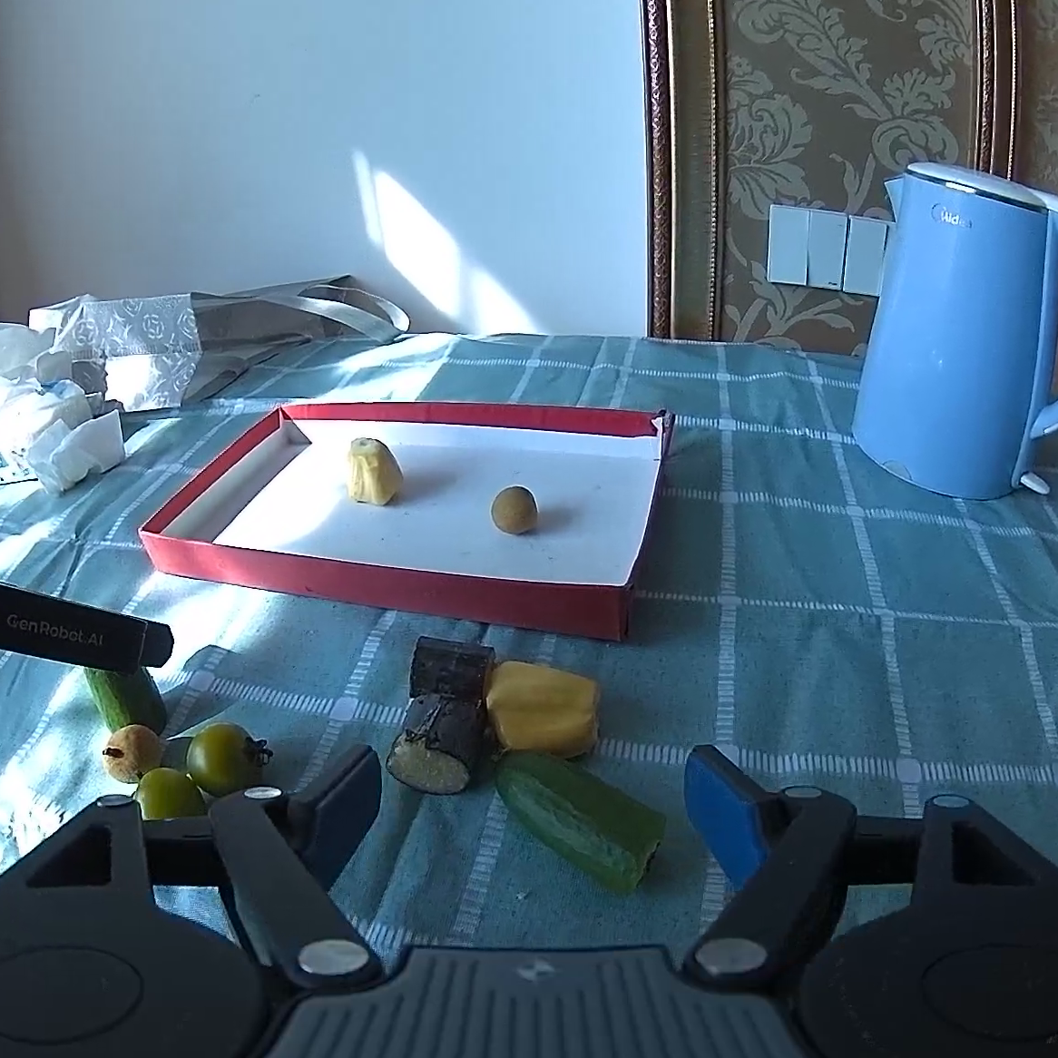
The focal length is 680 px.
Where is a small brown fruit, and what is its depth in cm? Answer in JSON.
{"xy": [133, 750], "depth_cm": 27.7}
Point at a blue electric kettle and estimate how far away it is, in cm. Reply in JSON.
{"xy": [955, 406], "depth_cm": 39.5}
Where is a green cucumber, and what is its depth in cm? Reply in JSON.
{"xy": [592, 824], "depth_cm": 23.5}
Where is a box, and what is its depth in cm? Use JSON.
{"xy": [269, 517], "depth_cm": 44.6}
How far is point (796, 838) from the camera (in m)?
0.079
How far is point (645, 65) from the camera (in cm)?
52.5
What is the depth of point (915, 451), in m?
0.430
